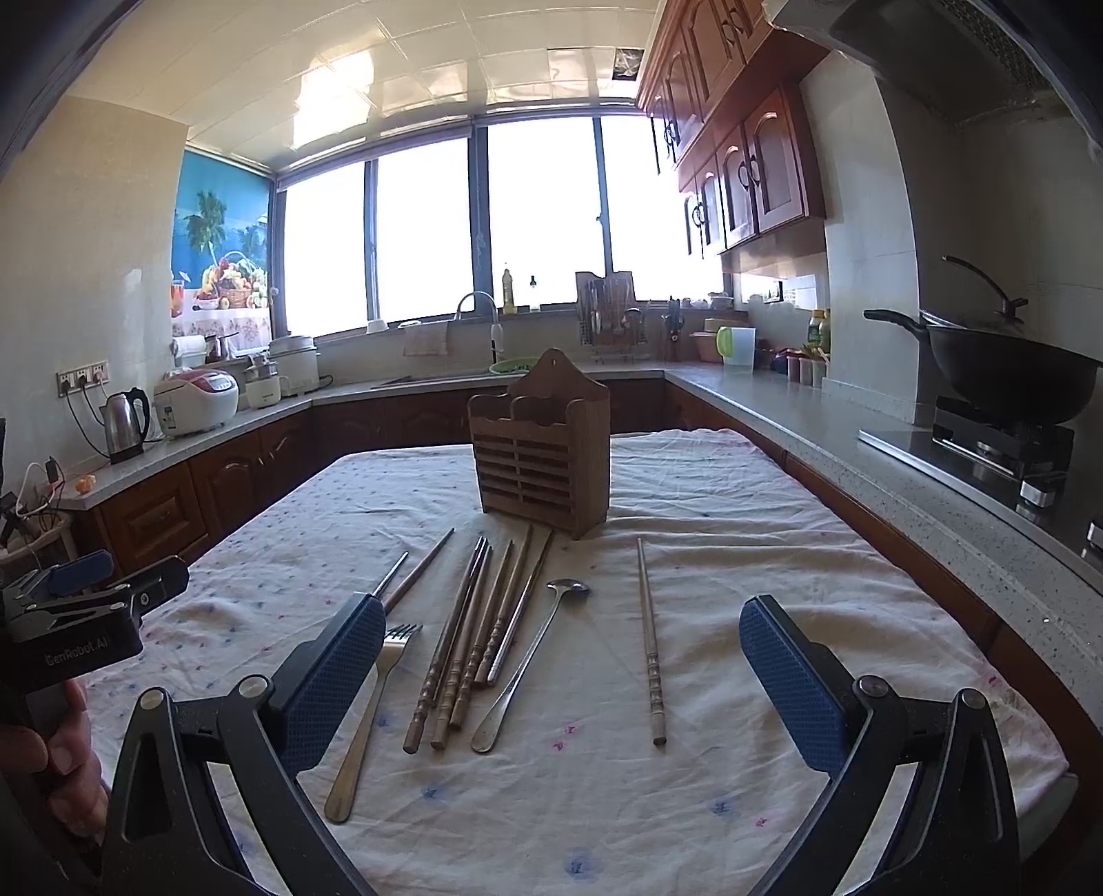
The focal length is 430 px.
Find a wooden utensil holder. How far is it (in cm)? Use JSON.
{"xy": [542, 452], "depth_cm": 42.3}
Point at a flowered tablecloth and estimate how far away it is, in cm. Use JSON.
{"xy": [724, 524], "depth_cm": 42.1}
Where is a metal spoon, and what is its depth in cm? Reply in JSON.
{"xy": [491, 726], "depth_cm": 20.9}
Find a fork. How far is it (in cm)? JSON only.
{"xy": [376, 704], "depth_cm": 22.0}
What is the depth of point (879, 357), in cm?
68.2
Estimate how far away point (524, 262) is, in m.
2.038
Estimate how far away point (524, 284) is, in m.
2.022
